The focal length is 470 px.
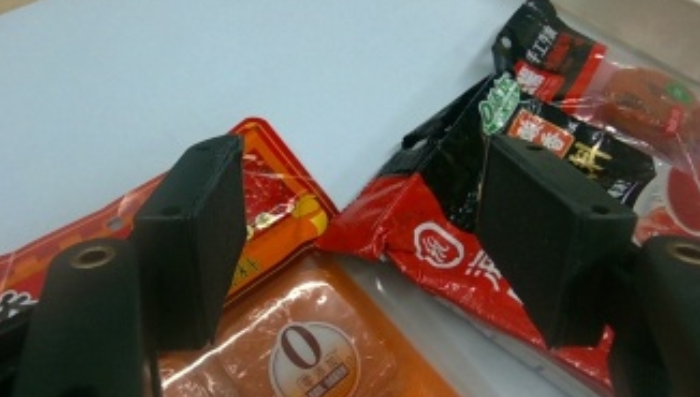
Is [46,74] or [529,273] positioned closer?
[529,273]

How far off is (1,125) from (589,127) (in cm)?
33.3

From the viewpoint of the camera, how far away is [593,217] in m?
0.076

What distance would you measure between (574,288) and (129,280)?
0.235 ft

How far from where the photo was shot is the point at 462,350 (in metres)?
0.209

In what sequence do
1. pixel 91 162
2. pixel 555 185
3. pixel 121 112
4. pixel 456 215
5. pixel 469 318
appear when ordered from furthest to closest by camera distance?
pixel 121 112 → pixel 91 162 → pixel 456 215 → pixel 469 318 → pixel 555 185

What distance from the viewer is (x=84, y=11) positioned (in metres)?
0.325

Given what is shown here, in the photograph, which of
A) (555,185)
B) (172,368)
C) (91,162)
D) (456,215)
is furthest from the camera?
(91,162)

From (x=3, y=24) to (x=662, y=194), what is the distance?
418mm

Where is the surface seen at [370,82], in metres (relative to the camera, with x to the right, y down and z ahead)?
(0.013, -0.075, 0.302)

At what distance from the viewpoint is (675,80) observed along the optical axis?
0.953 feet

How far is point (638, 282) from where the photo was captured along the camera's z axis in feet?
0.239

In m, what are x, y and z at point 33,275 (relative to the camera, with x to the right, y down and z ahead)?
(-0.140, 0.034, 0.201)

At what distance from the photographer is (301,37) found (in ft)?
1.061

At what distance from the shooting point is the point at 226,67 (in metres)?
0.301

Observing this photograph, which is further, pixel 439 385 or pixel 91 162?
pixel 91 162

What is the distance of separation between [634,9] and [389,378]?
292 mm

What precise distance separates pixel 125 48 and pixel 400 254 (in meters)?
0.237

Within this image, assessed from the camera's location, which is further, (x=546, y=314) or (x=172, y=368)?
(x=172, y=368)

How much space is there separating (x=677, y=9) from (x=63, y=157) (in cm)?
37.8

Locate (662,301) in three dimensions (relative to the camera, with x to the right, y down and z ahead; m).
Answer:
(0.043, 0.014, 0.065)

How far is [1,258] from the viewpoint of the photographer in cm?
20.4

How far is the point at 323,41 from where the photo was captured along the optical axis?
1.057 feet
